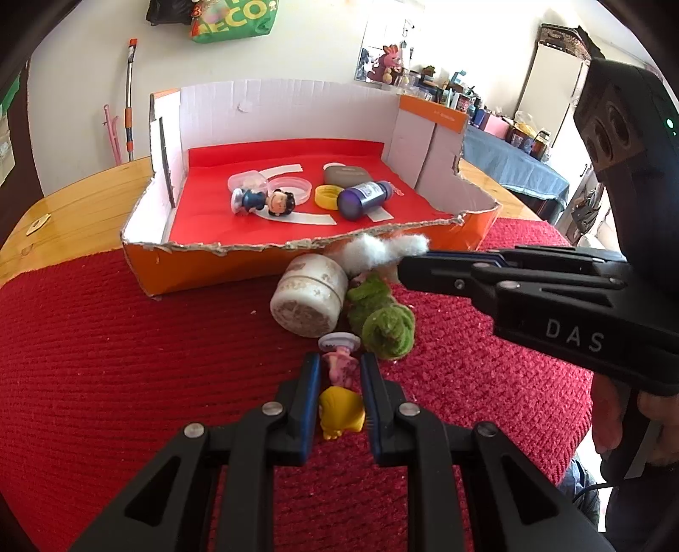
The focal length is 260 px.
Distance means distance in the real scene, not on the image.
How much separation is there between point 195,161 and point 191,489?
31.5 cm

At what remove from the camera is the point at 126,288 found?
136 mm

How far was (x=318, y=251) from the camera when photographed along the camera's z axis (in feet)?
0.432

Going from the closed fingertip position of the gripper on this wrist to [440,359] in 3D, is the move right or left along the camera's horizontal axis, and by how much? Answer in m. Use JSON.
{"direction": "right", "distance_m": 0.060}

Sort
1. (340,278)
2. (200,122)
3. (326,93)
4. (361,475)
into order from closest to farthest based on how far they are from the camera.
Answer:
(361,475), (340,278), (200,122), (326,93)

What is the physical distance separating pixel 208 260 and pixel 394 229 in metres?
0.098

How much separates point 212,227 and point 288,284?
0.109 metres

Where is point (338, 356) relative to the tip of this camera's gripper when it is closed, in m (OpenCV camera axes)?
(0.000, -0.006, -0.011)

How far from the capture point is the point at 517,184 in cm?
93.5

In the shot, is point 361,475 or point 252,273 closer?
point 361,475

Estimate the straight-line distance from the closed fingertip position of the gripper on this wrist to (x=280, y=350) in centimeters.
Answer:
3.1

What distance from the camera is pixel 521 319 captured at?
0.232 feet

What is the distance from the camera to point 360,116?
27.3cm

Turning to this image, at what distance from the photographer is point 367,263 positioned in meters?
0.121

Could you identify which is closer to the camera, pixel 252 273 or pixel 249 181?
pixel 252 273

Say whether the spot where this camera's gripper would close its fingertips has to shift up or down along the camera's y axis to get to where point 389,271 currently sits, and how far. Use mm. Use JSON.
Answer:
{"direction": "up", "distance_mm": 46}

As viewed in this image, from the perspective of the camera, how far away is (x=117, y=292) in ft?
0.433

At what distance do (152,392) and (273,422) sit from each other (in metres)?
0.083

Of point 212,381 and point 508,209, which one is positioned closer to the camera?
point 212,381

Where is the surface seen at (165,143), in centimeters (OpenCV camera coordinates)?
(-15.1, -13.0, 15.9)

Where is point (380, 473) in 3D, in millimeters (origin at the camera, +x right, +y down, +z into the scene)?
(19, 82, 98)

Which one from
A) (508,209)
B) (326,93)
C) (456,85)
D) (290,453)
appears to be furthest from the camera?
(456,85)

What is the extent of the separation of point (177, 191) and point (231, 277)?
0.153 m

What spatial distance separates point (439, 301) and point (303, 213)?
0.426 ft

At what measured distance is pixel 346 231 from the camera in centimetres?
20.0

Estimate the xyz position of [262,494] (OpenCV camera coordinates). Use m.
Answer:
(-0.018, 0.046, 0.044)

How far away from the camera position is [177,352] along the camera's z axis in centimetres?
11.9
